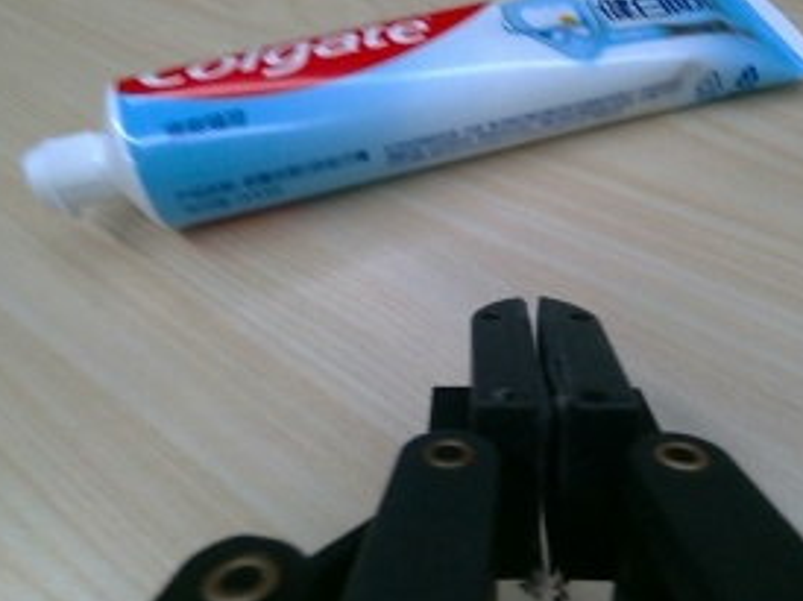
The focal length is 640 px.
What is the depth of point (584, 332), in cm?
9.1
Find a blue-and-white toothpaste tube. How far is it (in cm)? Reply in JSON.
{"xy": [274, 124], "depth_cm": 14.8}
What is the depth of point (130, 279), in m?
0.161
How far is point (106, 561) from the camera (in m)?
0.123
